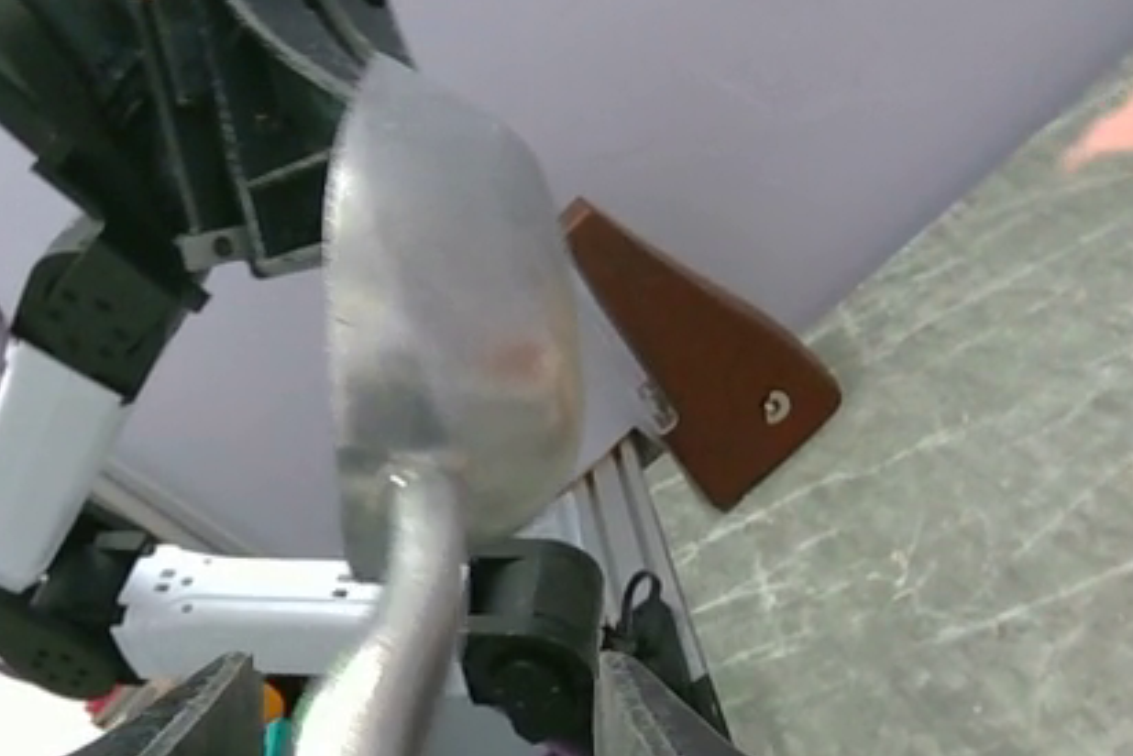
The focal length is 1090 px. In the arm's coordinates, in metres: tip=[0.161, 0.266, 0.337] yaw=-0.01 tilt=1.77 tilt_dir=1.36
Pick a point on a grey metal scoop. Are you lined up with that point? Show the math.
Grey metal scoop: pixel (455, 334)
Going straight down, the gripper lands at: (427, 675)
Error right in the image ≈ 0.026 m
Error up in the image ≈ 0.043 m
Image right, in the arm's axes = (cos(yaw), sin(yaw)) = (cos(-0.01), sin(-0.01)) = (1.000, -0.010)
Image up, in the arm's axes = (-sin(yaw), cos(yaw)) = (0.010, 1.000)
Move = error right × image right + error up × image up = 0.026 × (1.000, -0.010) + 0.043 × (0.010, 1.000) = (0.026, 0.043) m
New position = tip + move = (0.161, 0.266) + (0.026, 0.043) = (0.187, 0.309) m
Length of the move = √(0.026² + 0.043²) = 0.050 m
Lined up (within 0.02 m)? 0.050 ≥ 0.02, so no
